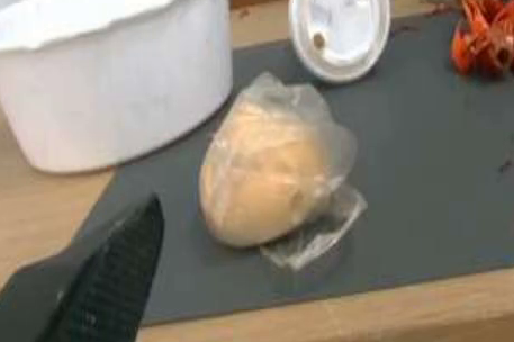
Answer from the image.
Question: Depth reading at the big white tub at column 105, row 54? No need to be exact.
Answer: Approx. 40 cm

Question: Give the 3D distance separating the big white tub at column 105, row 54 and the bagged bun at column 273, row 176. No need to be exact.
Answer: Approx. 18 cm

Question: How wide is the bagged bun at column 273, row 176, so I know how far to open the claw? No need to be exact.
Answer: Approx. 9 cm

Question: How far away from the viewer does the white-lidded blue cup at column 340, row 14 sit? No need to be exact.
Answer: Approx. 47 cm

